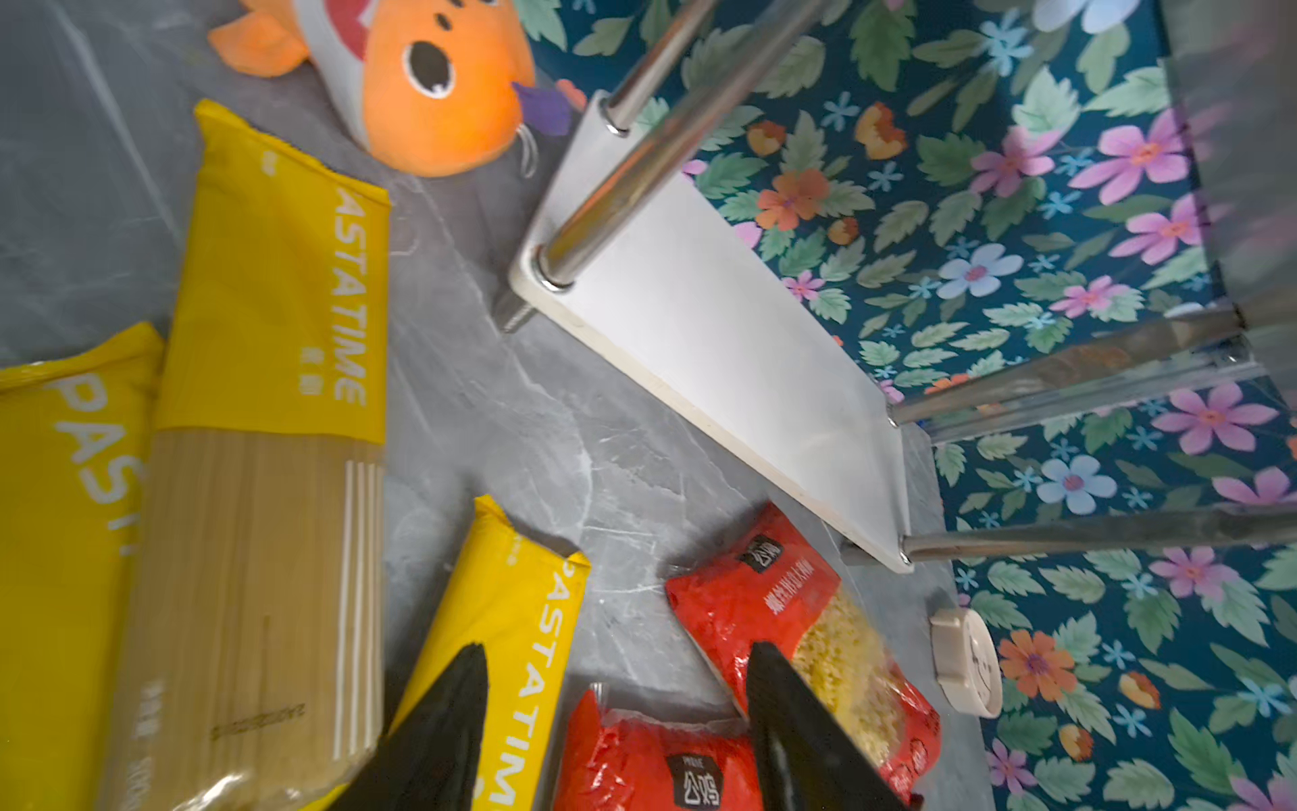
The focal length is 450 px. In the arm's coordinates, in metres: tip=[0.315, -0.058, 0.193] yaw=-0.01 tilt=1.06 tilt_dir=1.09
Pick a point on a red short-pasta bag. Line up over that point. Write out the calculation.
Red short-pasta bag: at (767, 593)
Spot straight below the gripper: (381, 651)
Offset right in the picture ≈ 0.243 m
Offset up in the picture ≈ 0.031 m
Picture right, in the arm's axes = (cos(yaw), sin(yaw)) = (cos(-0.01), sin(-0.01)) = (1.000, -0.010)
Picture up, in the arm's axes = (-sin(yaw), cos(yaw)) = (0.010, 1.000)
Move = offset right * picture right + offset up * picture up = 0.243 * (1.000, -0.010) + 0.031 * (0.010, 1.000) = (0.243, 0.029) m
Goal = tip + move = (0.315, -0.058) + (0.243, 0.029) = (0.558, -0.029) m
Distance to move = sqrt(0.243^2 + 0.029^2) = 0.245 m
Lined up to begin with (within 0.02 m)? 0.245 >= 0.02, so no
